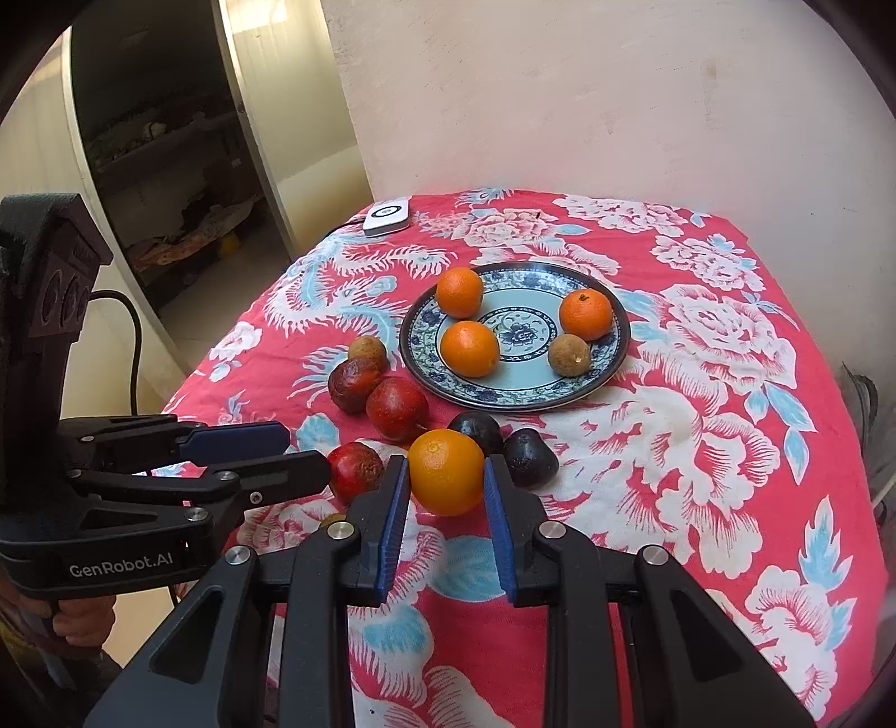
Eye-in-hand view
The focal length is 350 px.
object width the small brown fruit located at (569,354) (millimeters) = 24
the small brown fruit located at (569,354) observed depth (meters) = 0.18
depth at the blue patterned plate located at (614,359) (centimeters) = 18
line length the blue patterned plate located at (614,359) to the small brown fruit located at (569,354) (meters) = 0.03
